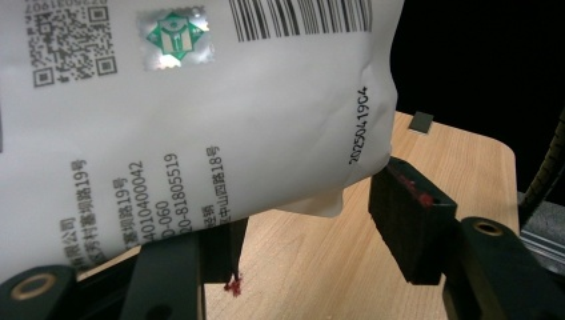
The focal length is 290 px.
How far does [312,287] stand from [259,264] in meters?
0.036

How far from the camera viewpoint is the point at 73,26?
0.152 ft

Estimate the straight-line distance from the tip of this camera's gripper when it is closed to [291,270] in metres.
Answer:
0.090

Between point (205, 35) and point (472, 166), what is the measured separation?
0.296 m

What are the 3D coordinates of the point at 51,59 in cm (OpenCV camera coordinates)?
(-3.6, -1.6, 4.5)

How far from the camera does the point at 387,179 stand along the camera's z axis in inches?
3.26

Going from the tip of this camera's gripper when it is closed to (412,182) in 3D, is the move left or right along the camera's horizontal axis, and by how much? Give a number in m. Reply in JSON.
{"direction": "right", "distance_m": 0.025}

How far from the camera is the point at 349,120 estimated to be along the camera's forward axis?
0.195 ft

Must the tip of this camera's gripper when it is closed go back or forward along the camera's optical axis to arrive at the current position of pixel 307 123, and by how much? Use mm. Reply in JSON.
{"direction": "back", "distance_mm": 58}

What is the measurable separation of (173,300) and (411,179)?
6.4 cm

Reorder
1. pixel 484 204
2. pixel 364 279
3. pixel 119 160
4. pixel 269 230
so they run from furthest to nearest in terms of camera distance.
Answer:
pixel 484 204, pixel 269 230, pixel 364 279, pixel 119 160

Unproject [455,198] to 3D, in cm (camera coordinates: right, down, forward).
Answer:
(14.2, 3.1, 23.7)

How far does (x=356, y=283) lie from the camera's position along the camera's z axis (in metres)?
0.175

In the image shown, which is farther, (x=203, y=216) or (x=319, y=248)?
(x=319, y=248)

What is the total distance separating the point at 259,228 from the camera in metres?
0.204

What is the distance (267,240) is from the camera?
19.6cm

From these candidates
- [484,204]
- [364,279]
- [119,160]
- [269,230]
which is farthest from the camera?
[484,204]

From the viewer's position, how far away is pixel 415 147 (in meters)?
0.292

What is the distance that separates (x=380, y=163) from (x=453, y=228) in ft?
0.075

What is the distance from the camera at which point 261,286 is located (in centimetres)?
17.1

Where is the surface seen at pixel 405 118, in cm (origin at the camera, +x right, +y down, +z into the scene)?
(14.4, -5.0, 33.9)

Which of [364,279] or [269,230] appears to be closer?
[364,279]

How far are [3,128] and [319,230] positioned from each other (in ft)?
0.604

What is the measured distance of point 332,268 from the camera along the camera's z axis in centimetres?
18.2

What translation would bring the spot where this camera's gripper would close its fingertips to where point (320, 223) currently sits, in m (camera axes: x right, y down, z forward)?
(0.018, 0.038, 0.097)

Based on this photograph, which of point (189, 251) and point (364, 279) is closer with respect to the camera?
point (189, 251)

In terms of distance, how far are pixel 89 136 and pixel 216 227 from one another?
2.8 cm
